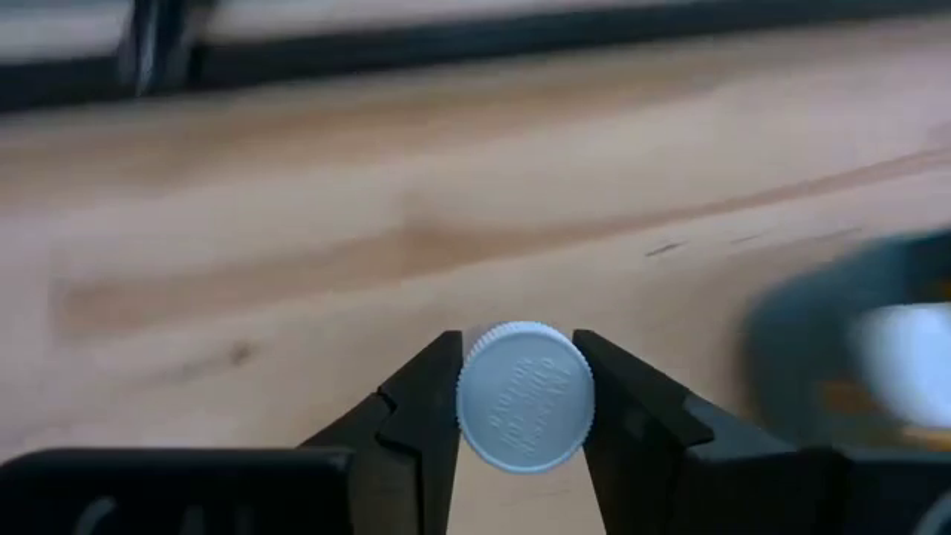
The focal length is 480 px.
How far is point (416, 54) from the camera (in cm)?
21.2
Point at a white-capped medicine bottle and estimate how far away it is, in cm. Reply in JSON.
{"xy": [523, 397], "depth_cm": 8.4}
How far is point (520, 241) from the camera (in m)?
0.22
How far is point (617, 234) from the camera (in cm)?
22.6
